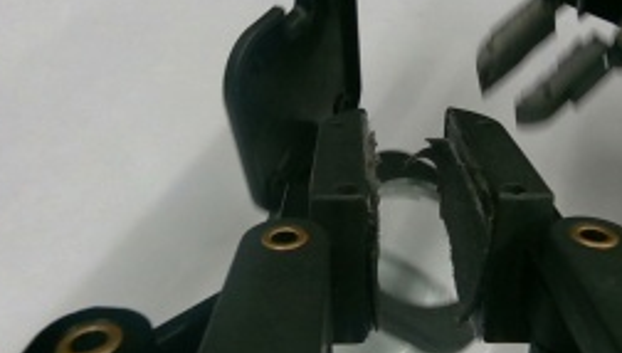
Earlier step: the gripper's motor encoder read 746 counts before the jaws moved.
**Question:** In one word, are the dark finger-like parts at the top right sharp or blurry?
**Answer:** Blurry

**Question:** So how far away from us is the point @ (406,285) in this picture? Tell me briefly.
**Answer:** It's roughly 29.2 centimeters from the lens.

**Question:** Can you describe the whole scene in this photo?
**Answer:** A black gripper with two upright jaws reaches in from the bottom of the view, with brass-coloured rings at its joints and worn, ragged padding on the inner faces of the jaws. Between and behind the jaws is a dark curved shape against a pale surface. A black curved piece stands at the upper left, and blurry dark finger-like parts show at the upper right.

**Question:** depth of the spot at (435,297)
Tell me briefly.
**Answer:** 28.8 centimeters, roughly.

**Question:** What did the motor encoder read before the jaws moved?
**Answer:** 746 counts

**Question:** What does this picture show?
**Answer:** It shows a close view of a black gripper's two worn jaws over a pale surface, with other dark parts nearby.

